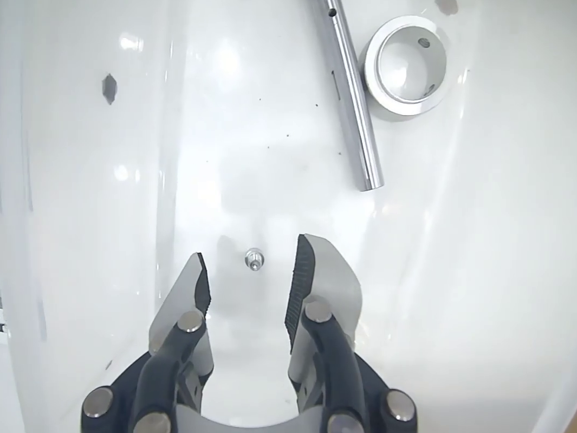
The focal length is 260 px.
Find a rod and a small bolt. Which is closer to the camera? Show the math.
Rod: at (348, 91), depth ≈ 14.5 cm
Small bolt: at (253, 258), depth ≈ 17.4 cm
Compare the depths: 14.5 < 17.4
Answer: rod
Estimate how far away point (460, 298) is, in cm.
18.3
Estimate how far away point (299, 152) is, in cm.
15.9
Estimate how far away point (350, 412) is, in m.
0.06
